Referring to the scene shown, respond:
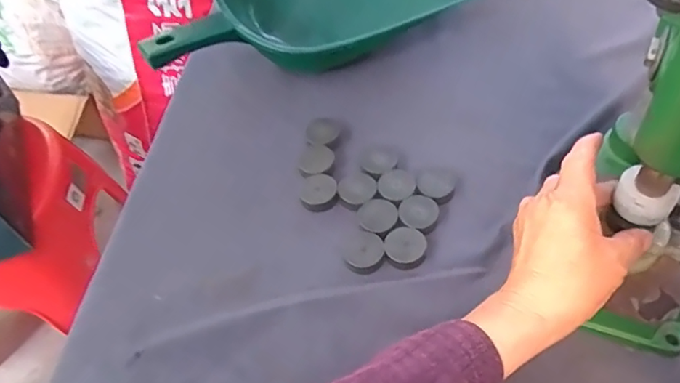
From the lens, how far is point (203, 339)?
417 mm

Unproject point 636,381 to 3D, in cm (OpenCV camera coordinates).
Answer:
(21.1, 13.4, 37.0)

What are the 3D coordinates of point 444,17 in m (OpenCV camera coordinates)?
(0.117, -0.189, 0.621)

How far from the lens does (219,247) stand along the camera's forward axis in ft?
1.545

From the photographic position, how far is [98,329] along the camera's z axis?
1.417ft

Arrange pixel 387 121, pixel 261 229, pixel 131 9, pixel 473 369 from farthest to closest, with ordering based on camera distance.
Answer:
pixel 131 9, pixel 387 121, pixel 261 229, pixel 473 369

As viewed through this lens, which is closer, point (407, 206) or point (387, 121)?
point (407, 206)

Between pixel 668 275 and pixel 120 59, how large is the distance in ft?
2.751

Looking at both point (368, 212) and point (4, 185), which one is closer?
point (368, 212)

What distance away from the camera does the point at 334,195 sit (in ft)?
1.571

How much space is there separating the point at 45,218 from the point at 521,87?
0.684 m

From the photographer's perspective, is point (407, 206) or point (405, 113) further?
point (405, 113)

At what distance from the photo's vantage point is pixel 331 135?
20.52 inches

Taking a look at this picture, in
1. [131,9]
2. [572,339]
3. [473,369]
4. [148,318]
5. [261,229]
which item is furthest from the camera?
[131,9]

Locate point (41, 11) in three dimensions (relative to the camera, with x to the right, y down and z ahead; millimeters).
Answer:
(-544, -326, 1105)

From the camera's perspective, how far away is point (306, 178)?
49.6cm

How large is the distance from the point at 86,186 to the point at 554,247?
794mm

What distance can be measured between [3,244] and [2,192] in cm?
8.3

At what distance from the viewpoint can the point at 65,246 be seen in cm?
86.8

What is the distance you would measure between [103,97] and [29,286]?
1.108 feet

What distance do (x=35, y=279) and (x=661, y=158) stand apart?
0.860 meters

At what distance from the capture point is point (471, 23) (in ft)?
2.030

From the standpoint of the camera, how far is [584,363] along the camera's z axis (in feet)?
1.241
